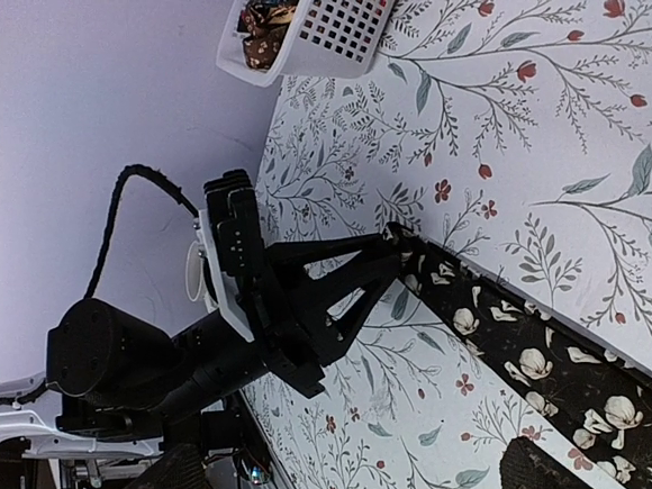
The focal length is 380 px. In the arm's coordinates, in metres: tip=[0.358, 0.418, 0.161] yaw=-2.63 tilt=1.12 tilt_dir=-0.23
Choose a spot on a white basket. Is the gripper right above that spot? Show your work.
White basket: pixel (334, 34)
Where the gripper would land: (570, 395)
Gap right in the image: about -0.126 m
Gap up in the image: about 0.295 m
Image right, in the arm's axes = (cos(yaw), sin(yaw)) = (cos(-2.63), sin(-2.63)) = (-0.872, -0.490)
Image up, in the arm's axes = (-sin(yaw), cos(yaw)) = (0.490, -0.872)
Move = gap right * image right + gap up * image up = -0.126 * (-0.872, -0.490) + 0.295 * (0.490, -0.872) = (0.254, -0.195) m
Goal = tip + move = (0.358, 0.418) + (0.254, -0.195) = (0.612, 0.223) m
Length of the move = sqrt(0.254^2 + (-0.195)^2) = 0.320 m
Lined up (within 0.02 m)? 0.320 >= 0.02, so no
